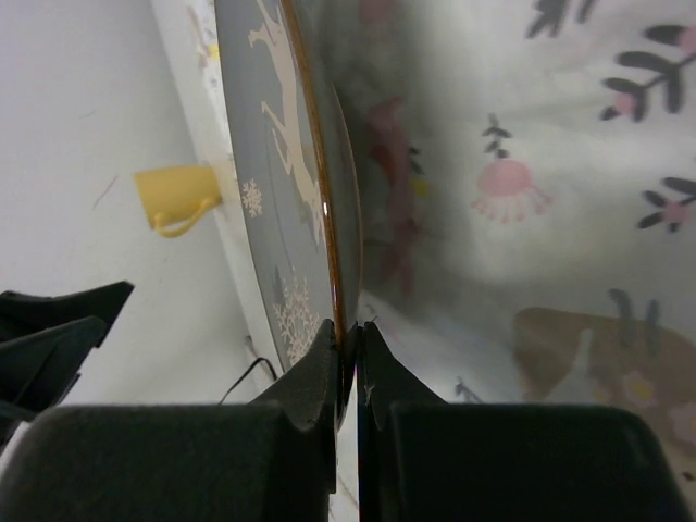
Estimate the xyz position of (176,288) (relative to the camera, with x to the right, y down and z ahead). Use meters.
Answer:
(-0.339, 0.048, 0.817)

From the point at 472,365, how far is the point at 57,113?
79.4 centimetres

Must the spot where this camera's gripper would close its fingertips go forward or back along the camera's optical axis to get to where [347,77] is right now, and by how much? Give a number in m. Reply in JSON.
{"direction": "forward", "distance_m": 0.021}

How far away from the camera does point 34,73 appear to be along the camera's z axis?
0.662 metres

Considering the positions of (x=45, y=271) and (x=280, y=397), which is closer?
(x=280, y=397)

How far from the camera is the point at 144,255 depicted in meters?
0.781

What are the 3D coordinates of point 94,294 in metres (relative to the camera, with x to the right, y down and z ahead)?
(-0.254, 0.030, 0.415)

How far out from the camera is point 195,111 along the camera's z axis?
22.52 inches

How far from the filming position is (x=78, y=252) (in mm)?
736

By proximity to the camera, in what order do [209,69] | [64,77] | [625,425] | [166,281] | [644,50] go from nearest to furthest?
[625,425] → [644,50] → [209,69] → [64,77] → [166,281]

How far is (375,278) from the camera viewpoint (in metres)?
0.203

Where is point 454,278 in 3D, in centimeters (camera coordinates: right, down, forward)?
(3.5, 0.5, 15.0)

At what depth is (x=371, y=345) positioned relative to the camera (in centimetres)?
11.7

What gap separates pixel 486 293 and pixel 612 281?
4.4 centimetres

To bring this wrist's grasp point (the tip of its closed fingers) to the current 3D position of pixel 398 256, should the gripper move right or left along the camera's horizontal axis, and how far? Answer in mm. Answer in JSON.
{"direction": "right", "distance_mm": 21}

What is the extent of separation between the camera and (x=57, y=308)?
0.408 metres

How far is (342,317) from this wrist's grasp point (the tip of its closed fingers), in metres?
0.030

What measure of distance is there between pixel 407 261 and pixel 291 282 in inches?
3.11

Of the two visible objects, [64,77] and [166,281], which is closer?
[64,77]

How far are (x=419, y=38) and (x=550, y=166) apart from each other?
59mm

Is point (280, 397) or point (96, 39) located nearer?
point (280, 397)

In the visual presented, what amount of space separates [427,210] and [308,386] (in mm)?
85

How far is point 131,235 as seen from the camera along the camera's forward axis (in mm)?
766

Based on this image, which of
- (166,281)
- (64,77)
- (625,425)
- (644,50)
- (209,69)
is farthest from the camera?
(166,281)

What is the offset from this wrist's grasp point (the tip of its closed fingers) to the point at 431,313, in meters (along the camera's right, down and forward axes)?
(0.033, -0.003, 0.023)

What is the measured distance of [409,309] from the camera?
18.7 cm

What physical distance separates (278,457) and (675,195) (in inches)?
3.29
